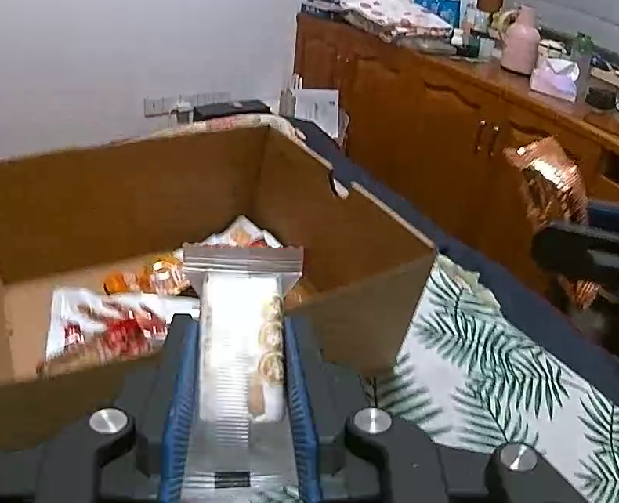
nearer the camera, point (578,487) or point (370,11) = Point (578,487).
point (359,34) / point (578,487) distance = 1.87 m.
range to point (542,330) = 0.84 m.
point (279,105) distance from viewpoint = 2.35 m.
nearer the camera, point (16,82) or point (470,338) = Point (470,338).
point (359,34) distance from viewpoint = 1.83 m.
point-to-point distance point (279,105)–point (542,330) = 1.85 m.
